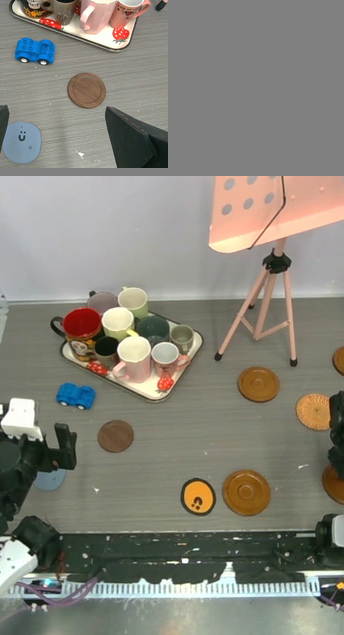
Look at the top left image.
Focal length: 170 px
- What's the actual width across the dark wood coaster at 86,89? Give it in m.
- 0.091 metres
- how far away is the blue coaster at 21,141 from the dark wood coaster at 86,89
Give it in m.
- 0.185 metres
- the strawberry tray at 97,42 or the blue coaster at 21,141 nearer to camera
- the blue coaster
